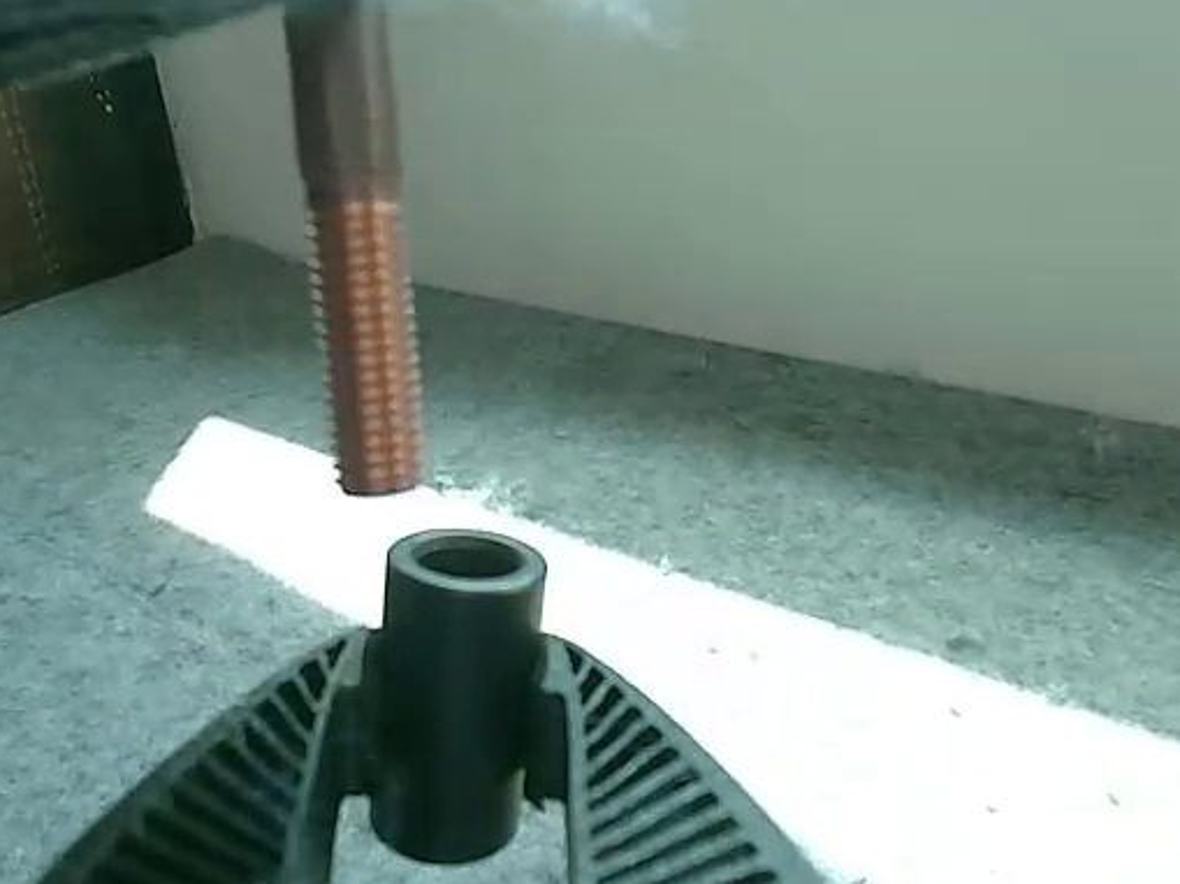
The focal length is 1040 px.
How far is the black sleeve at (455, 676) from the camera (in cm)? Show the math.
Actual size ≈ 3.8 cm
Edge pixels: (445, 529), (469, 860)
Size in the image = √((469 − 445)² + (860 − 529)²) = 332 px
Distance from the camera = focal length × actual size ÷ size in the image = 1040 × 3.8 ÷ 332 = 11.9 cm
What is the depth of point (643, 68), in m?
0.495
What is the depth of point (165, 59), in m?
0.710
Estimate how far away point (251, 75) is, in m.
0.668
